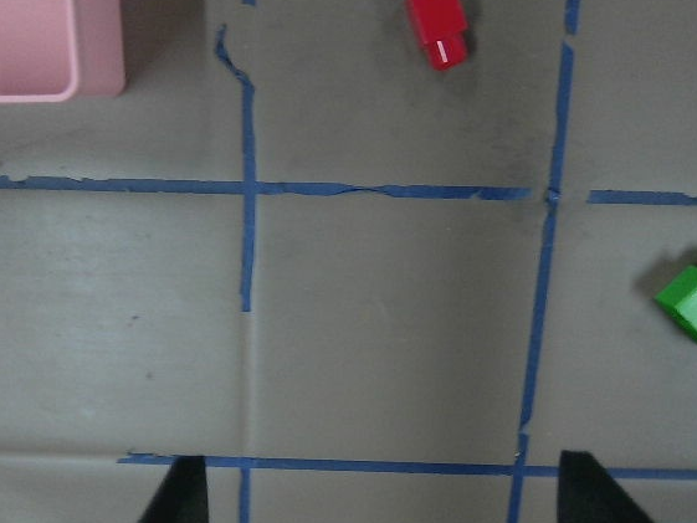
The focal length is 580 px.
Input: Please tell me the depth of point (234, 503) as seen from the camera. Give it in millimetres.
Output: 514
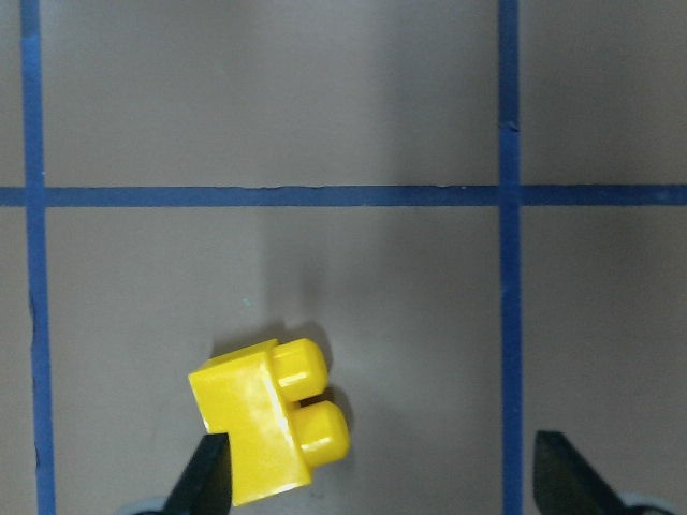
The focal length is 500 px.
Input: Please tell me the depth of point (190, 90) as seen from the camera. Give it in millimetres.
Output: 243
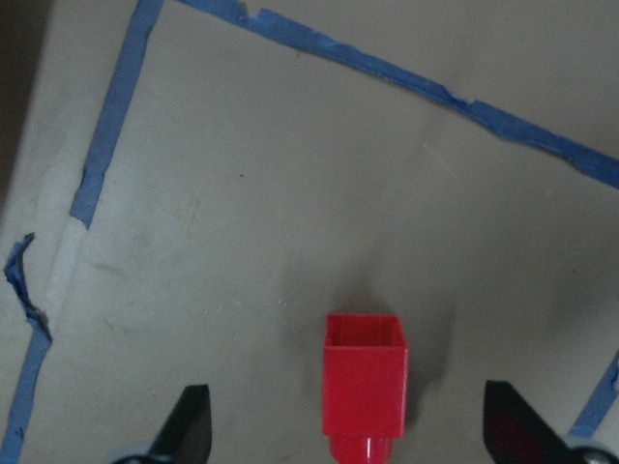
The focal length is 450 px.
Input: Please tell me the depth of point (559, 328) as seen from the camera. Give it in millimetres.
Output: 189
